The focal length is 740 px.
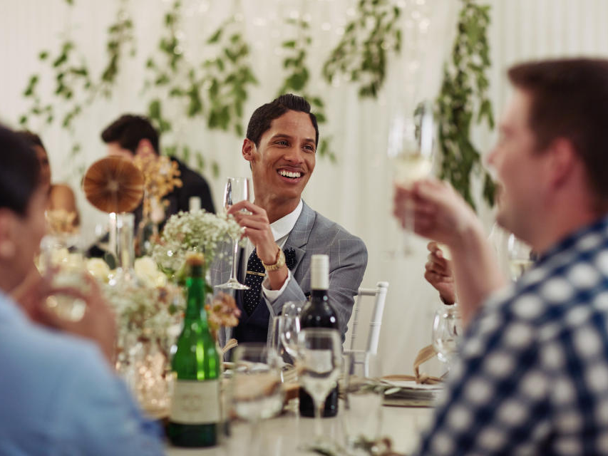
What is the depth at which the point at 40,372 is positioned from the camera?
90 cm

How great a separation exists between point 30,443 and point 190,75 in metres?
3.84

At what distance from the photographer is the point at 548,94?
107 cm

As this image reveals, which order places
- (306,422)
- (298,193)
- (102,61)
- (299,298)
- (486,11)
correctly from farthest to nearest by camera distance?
(102,61), (486,11), (298,193), (299,298), (306,422)

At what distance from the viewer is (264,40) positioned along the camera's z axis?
14.7ft

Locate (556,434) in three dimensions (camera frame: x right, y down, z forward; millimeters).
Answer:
(305, 250, 888)

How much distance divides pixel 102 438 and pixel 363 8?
3.73 metres

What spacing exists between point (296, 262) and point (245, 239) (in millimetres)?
568

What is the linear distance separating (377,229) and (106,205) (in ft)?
8.13

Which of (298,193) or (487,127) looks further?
(487,127)

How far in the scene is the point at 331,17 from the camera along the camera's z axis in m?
4.39

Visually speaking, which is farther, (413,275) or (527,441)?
(413,275)

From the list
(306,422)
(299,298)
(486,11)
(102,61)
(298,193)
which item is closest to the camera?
(306,422)

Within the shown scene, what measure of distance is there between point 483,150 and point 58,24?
9.64ft

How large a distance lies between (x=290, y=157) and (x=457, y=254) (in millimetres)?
1512

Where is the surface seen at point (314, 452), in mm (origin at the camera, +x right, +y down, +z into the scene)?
(20, 412, 1354)

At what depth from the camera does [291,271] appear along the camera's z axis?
8.79 feet

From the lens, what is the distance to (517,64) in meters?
1.18

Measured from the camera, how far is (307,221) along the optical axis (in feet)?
9.23

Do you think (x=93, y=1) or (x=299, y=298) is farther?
(x=93, y=1)

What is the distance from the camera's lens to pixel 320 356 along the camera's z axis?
140 cm

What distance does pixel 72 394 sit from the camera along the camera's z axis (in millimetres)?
900

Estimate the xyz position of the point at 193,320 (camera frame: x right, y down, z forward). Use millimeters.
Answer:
(-227, 191, 1525)
